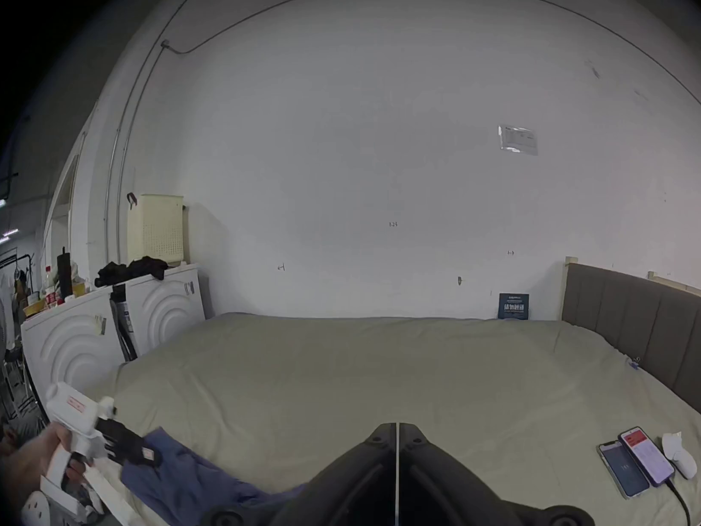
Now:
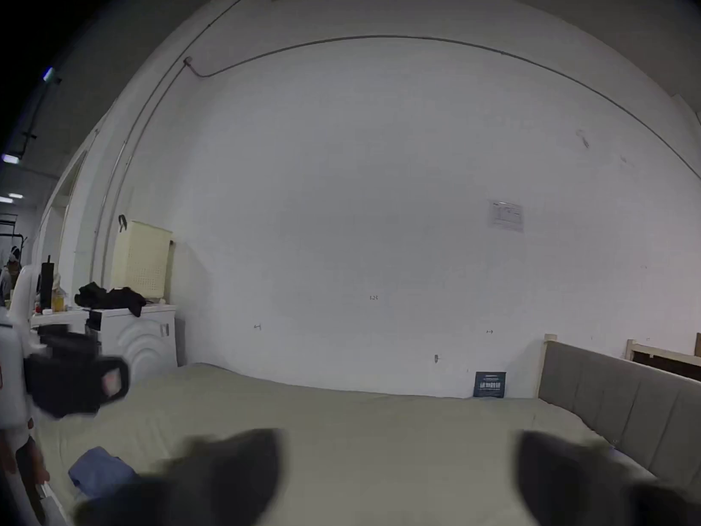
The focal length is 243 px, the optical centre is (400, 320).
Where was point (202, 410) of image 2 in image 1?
[234, 350]
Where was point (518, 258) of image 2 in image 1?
[534, 181]
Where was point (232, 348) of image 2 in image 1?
[258, 294]
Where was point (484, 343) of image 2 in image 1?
[505, 264]
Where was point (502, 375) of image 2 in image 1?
[525, 297]
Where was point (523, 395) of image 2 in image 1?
[547, 317]
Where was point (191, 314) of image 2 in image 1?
[214, 268]
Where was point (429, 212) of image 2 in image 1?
[441, 139]
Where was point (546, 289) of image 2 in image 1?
[564, 213]
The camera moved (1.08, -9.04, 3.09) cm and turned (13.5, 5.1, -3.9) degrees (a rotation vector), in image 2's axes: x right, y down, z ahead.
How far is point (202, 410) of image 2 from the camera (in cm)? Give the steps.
Match in image 1: (234, 350)
Lens distortion: too large to triangulate
Depth by eye ≈ 68.1 cm
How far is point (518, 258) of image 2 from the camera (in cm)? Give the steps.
Match in image 1: (534, 181)
Lens distortion: too large to triangulate
Depth by eye ≈ 121.9 cm
